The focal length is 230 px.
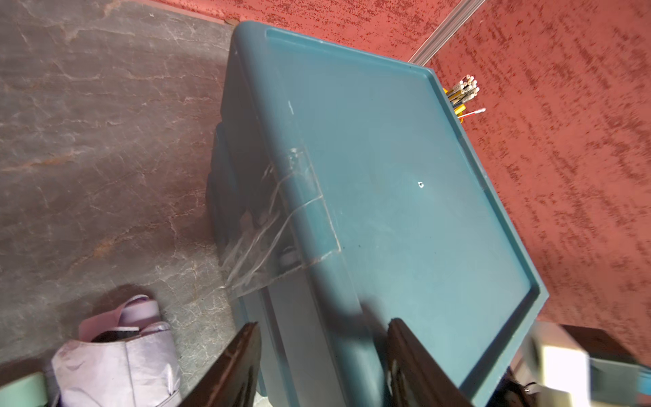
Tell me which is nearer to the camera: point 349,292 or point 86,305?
point 349,292

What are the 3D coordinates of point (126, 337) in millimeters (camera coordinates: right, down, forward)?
(-155, 101, 180)

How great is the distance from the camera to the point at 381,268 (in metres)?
0.111

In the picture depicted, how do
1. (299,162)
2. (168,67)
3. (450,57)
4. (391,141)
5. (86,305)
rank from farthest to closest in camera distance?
(450,57) → (168,67) → (86,305) → (391,141) → (299,162)

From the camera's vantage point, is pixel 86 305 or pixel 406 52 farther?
pixel 406 52

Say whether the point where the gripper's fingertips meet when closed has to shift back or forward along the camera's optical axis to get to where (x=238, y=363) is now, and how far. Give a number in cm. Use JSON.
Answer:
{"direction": "back", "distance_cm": 2.2}

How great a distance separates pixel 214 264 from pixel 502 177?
27.52 inches

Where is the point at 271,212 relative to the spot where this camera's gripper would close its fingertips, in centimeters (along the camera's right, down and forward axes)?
(-2.6, -4.5, 2.0)

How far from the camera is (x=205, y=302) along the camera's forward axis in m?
0.255

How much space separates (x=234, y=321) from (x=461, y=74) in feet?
2.564

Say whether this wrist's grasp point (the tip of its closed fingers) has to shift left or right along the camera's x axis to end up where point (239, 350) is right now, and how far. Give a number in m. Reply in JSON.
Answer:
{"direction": "left", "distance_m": 0.028}

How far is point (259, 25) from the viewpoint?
11.9 centimetres

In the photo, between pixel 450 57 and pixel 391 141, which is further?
pixel 450 57

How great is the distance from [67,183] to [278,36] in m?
0.270

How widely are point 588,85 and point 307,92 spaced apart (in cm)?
66.4

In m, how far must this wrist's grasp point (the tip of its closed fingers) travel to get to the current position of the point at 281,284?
0.034

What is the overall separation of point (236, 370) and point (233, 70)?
0.135 metres

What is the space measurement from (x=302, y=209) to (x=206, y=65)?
15.14 inches

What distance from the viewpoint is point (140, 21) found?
338 mm

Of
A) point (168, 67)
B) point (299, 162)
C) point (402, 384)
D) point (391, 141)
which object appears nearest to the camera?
point (402, 384)

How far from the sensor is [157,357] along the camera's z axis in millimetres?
188

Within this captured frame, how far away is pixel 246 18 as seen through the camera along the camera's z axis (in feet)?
1.505

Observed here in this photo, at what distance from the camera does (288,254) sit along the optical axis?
10.5 centimetres

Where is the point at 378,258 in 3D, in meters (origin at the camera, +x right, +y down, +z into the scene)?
(0.027, 0.026, 0.112)

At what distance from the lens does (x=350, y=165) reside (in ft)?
0.411

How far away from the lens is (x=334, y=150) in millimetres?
123

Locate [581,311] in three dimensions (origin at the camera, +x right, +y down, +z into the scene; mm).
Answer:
(581, 231, 512)
